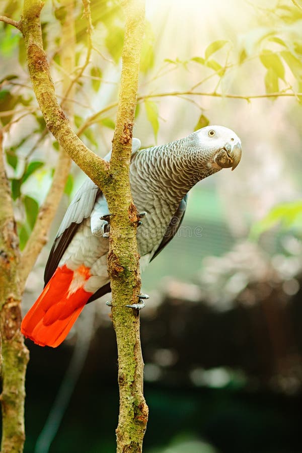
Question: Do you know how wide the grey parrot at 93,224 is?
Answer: Around 11.0 centimeters.

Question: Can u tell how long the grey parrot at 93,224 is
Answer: Around 31.0 centimeters.

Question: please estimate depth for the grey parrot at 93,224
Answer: Around 67.3 centimeters.

